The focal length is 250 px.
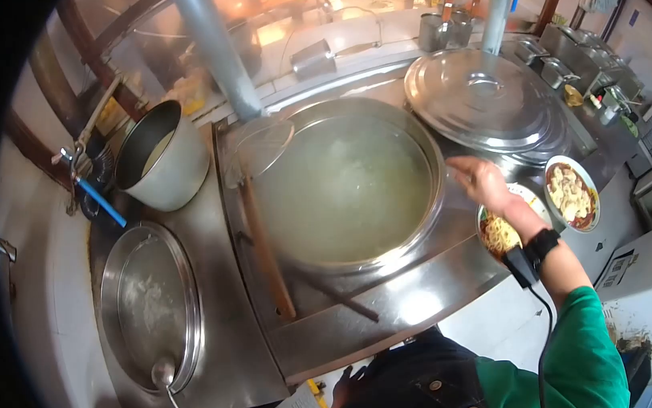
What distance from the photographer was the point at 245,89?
2.063 feet

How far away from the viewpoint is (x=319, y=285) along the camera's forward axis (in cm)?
54.3

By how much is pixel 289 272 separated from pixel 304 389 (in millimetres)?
790

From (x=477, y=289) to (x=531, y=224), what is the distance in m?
0.267

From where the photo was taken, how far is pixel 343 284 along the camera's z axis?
1.771 ft

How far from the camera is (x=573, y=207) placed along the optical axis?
0.382 metres

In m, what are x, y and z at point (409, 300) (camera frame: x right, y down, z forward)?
(0.167, 0.199, 0.460)

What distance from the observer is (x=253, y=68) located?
34.57 inches

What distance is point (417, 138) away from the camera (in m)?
0.669

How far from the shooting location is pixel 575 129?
0.551 meters

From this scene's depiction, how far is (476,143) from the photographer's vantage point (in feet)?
1.733

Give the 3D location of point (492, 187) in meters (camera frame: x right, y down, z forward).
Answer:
(0.255, -0.028, 0.317)

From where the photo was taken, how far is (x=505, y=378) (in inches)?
6.62

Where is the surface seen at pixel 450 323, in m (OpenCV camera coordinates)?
(0.656, 0.656, 1.101)

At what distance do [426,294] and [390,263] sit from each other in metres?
0.114

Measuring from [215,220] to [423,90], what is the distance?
69.7cm

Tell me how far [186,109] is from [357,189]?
0.762 metres

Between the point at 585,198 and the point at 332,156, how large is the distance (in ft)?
2.591
